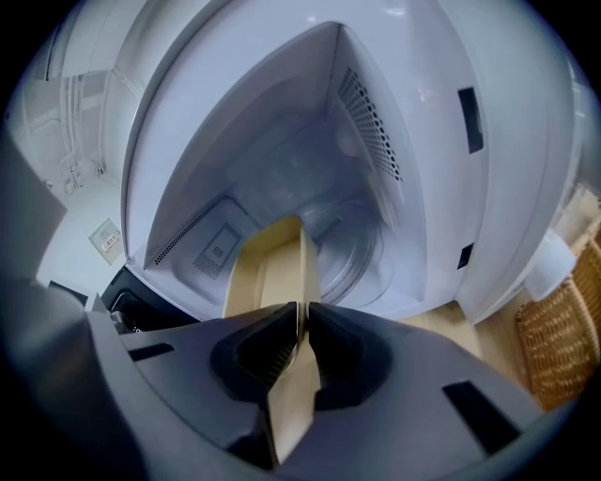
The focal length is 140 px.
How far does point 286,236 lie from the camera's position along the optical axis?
19.1cm

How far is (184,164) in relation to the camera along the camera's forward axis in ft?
0.157

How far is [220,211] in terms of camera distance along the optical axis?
0.310 m

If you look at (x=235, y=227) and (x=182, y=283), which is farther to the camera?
(x=235, y=227)

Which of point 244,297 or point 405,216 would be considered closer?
point 405,216

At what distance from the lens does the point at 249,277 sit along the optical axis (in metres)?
0.180

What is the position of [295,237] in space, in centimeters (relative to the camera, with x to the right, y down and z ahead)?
(-0.8, -0.1, 18.7)

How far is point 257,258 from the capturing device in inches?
7.81

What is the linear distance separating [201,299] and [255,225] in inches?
9.19

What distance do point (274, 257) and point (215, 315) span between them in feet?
0.486

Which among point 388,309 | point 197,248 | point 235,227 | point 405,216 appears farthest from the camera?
point 235,227

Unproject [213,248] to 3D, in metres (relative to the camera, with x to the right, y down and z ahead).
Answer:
(-0.188, 0.023, 0.275)

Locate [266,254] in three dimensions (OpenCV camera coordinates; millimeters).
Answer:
(-51, 24, 203)

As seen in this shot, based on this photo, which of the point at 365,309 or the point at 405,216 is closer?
the point at 405,216

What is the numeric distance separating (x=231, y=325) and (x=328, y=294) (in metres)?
0.125

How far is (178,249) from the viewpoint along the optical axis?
0.195m

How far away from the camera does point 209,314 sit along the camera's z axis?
0.193 metres

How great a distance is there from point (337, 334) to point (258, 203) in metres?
0.337

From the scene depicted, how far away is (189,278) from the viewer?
0.658ft

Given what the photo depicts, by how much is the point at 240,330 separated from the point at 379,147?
119 mm

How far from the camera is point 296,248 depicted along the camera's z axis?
0.595 feet

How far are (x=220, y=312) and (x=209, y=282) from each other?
0.211 feet

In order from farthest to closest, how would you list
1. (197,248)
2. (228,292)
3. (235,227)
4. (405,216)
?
1. (235,227)
2. (197,248)
3. (228,292)
4. (405,216)
